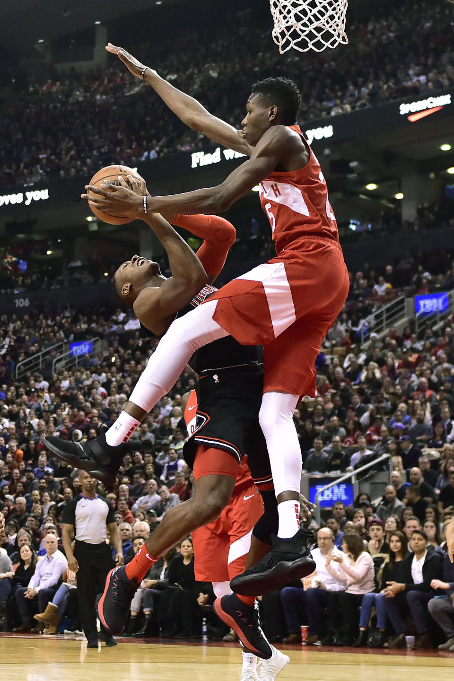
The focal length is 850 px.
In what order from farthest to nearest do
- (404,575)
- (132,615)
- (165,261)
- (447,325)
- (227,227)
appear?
1. (165,261)
2. (447,325)
3. (132,615)
4. (404,575)
5. (227,227)

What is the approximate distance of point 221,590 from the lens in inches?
219

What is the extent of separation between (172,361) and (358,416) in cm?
1072

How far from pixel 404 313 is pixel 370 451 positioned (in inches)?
317

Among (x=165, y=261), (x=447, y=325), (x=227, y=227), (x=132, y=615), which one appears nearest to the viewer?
(x=227, y=227)

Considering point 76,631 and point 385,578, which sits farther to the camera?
point 76,631

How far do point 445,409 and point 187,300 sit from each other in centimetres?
914

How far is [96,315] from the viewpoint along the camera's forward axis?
88.4 feet

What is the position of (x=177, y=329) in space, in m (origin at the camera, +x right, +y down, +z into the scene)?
(-0.24, -0.05, 4.10)

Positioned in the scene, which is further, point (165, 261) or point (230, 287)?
point (165, 261)

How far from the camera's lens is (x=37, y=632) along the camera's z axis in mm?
11445

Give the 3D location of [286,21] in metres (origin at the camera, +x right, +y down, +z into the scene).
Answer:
(0.45, -2.37, 6.34)

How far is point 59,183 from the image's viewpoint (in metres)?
27.5

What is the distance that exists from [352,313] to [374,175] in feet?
24.0

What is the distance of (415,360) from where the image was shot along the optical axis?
16.2m

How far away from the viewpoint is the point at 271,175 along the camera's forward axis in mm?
4156

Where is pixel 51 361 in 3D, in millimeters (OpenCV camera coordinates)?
(-5188, 607, 25125)

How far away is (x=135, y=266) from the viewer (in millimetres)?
4797

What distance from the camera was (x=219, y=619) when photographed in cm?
975

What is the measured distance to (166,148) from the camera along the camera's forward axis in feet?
88.1

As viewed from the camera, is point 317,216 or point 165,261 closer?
point 317,216

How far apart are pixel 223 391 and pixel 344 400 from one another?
10927mm

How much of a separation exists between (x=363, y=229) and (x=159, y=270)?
69.4ft
